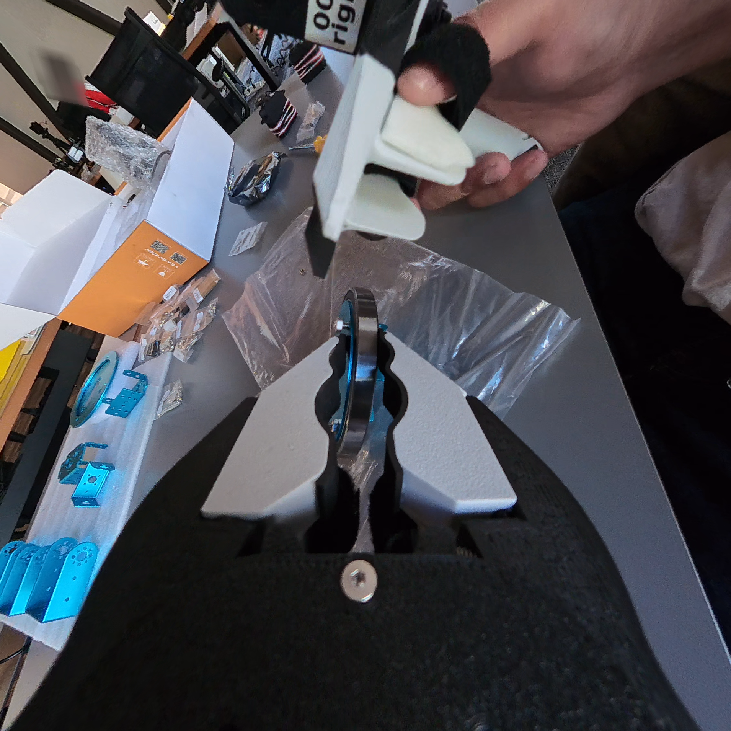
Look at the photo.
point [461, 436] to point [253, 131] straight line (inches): 27.1
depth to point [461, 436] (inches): 3.2
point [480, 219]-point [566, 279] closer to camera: point [566, 279]
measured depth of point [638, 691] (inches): 1.6
